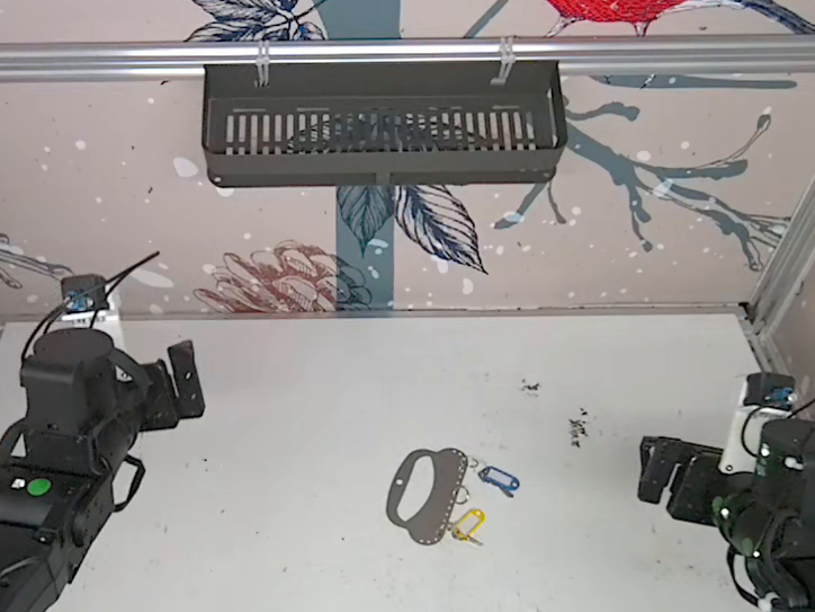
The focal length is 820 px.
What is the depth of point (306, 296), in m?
1.280
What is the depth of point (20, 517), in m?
0.549
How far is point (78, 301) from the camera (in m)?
0.666
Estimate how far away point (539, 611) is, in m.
0.936
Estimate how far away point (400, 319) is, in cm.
128.7
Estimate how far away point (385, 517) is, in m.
1.020
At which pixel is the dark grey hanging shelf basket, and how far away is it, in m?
(261, 127), 0.973 m
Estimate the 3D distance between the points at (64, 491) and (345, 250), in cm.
74.6
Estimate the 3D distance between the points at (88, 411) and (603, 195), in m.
0.825
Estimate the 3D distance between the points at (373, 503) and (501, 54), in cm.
55.6
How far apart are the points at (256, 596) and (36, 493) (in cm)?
46.4
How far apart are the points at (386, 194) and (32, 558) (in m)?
0.779
